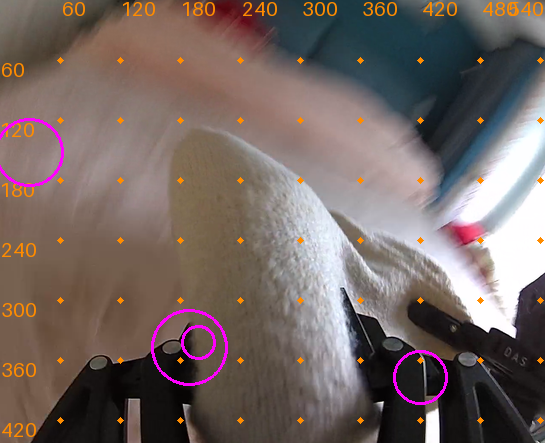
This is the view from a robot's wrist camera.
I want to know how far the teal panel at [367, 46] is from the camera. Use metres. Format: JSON {"value_m": 1.38}
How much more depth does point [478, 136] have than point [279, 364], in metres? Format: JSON {"value_m": 1.41}
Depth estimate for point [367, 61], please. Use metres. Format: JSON {"value_m": 1.45}
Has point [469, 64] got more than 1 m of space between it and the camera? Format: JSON {"value": true}
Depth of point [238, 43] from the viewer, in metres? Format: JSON {"value_m": 0.82}
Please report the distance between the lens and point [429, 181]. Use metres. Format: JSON {"value_m": 1.36}
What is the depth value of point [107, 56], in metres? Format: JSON {"value_m": 0.50}
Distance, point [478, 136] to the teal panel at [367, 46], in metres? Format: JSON {"value_m": 1.09}
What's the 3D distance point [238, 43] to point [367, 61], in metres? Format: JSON {"value_m": 1.07}
